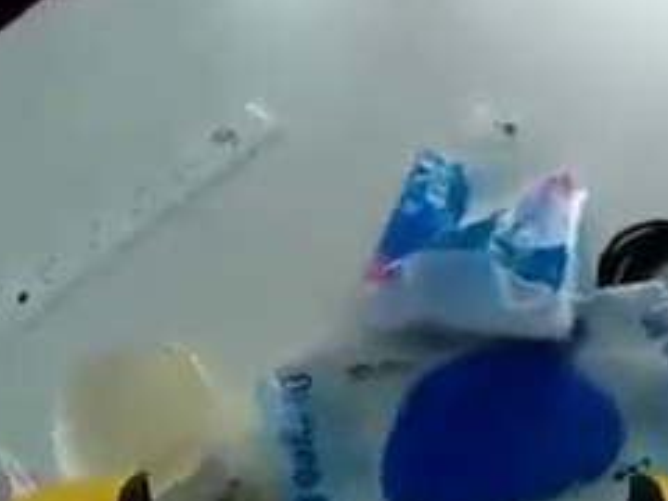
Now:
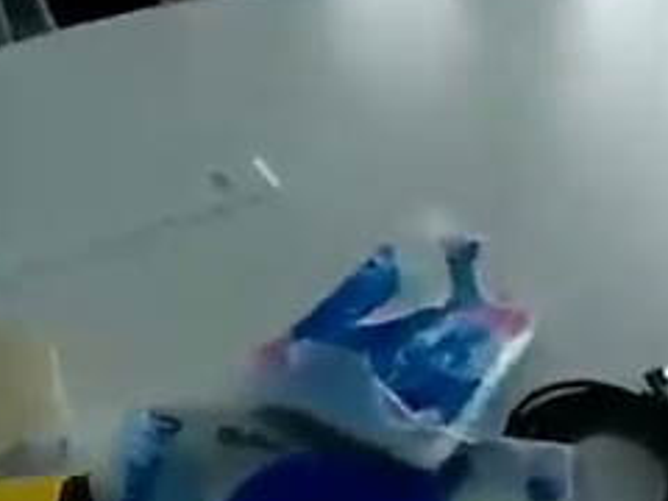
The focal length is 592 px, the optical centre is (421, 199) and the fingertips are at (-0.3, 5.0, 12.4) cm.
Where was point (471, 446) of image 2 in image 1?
[587, 304]
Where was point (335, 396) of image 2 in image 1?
[463, 297]
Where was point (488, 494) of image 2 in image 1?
[612, 342]
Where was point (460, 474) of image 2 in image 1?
[583, 333]
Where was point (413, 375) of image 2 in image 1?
[512, 257]
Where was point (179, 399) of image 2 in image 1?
[301, 355]
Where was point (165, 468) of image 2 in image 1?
[316, 425]
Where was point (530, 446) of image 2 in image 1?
[629, 290]
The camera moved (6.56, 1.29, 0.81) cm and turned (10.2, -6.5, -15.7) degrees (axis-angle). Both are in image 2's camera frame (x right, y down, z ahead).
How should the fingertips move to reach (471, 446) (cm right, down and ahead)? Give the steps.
Same point in image 1: (587, 304)
Lens distortion: large, but it has little effect on this depth
Corrected for the turn = (587, 304) rotated by (-10.2, 6.5, 15.7) degrees = (620, 478)
Disparity in x = 620 - 471 = 149 px
Pixels from centre = 620 - 421 = 199 px
Depth = (focal length * move right - pixels from centre * move ahead) / disparity = (592 * 6.56 - 199 * 0.81) / 149 = (3883.52 - 161.19) / 149 = 3722.33 / 149 = 25.0 cm
Right of the camera ~ 2.3 cm
Down from the camera ~ 11.1 cm
Offset = (right, down, depth) - fingertips = (2.3, 11.1, 25.0) - (-0.3, 5.0, 12.4) = (2.6, 6.1, 12.6) cm
Between the fingers? no
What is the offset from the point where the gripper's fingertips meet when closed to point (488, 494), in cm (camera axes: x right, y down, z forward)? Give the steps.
Same point in image 1: (612, 342)
Lens distortion: large, but it has little effect on this depth
Corrected for the turn = (612, 342) rotated by (-10.2, 6.5, 15.7) degrees = (638, 531)
Disparity in x = 638 - 488 = 150 px
Pixels from centre = 638 - 421 = 217 px
Depth = (focal length * move right - pixels from centre * move ahead) / disparity = (592 * 6.56 - 217 * 0.81) / 150 = (3883.52 - 175.77) / 150 = 3707.75 / 150 = 24.7 cm
Right of the camera ~ 3.1 cm
Down from the camera ~ 13.5 cm
Offset = (right, down, depth) - fingertips = (3.1, 13.5, 24.7) - (-0.3, 5.0, 12.4) = (3.4, 8.5, 12.3) cm
Between the fingers? no
